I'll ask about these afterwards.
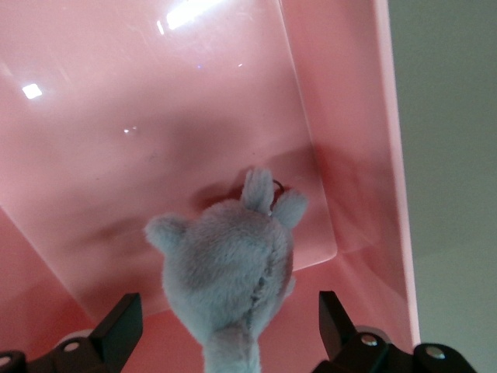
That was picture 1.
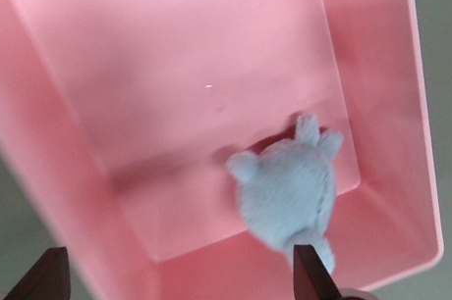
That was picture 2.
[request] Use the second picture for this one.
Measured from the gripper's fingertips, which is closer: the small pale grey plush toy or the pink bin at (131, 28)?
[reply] The small pale grey plush toy.
